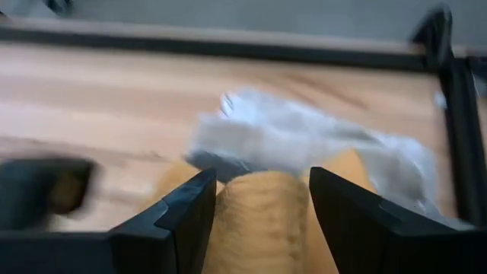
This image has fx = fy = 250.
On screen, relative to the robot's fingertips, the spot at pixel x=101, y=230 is lower.
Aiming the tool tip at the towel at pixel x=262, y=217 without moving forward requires 0.001 m left and 0.029 m down.
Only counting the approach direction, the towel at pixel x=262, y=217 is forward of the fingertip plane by 0.012 m.
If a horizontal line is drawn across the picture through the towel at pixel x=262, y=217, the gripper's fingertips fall above it.
